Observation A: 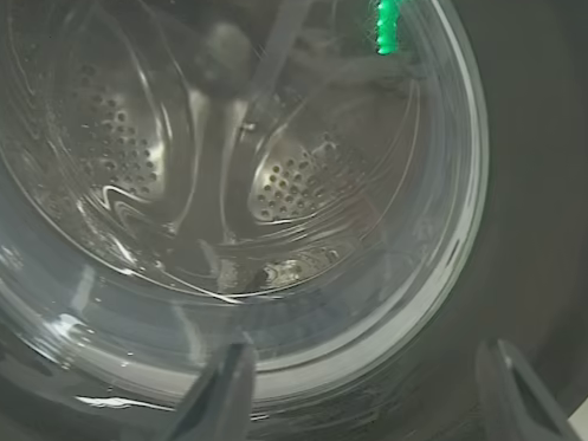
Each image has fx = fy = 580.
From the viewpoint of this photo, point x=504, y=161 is 345 mm away.
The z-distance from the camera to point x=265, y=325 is 438 mm.
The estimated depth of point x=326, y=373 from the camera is 417 mm.
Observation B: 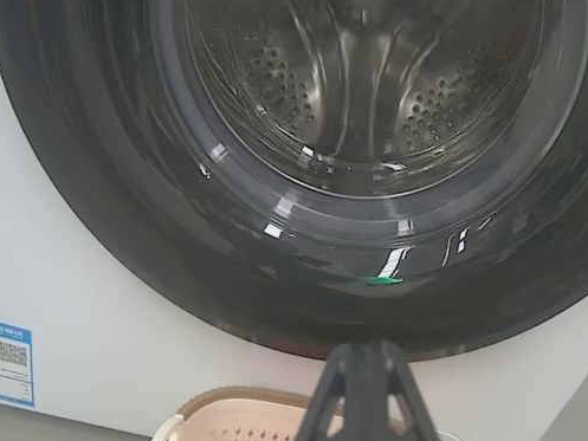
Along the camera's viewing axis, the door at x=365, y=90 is 484 mm out.
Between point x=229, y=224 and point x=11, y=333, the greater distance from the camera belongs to point x=11, y=333.
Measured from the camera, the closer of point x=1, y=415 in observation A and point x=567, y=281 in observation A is point x=567, y=281 in observation A.
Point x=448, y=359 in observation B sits 546 mm from the camera.
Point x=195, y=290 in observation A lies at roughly 438 mm from the camera.
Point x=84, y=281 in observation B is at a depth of 552 mm.
